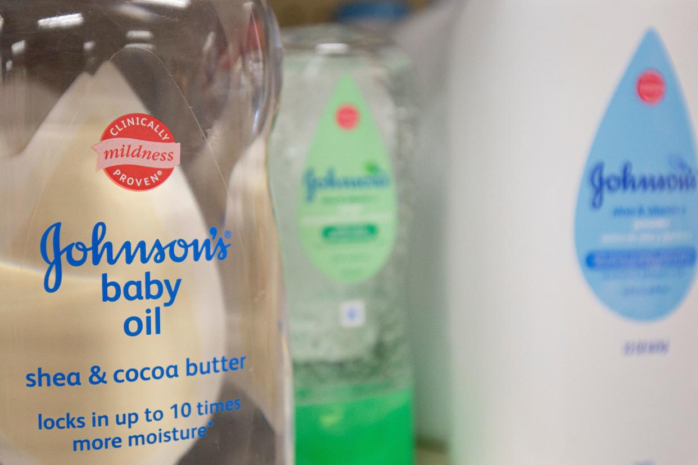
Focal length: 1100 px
> Is the breadth of the product label seen at (348, 191) smaller than 0.02 m?
No
> How wide does the red circular seal seen at (137, 152) measure? Tell me briefly.
I'd estimate 0.021 m.
> How big is the pink ribbon banner along its longest side? Tell me briefly.
Probably 0.024 m.
> Give me the longest visible dimension of the blue logo seen at (122, 252). Tell me briefly.
Around 0.051 m, longest side.
> What is the depth value of the pink ribbon banner? Tell me briefly.
Maybe 0.300 m.
> How long is the 'johnson's' script logo seen at (344, 181) physically? Tell me briefly.
Looks like 0.029 m.
> How big is the product label seen at (348, 191) along its longest side? Tell me briefly.
Roughly 0.072 m at its longest.
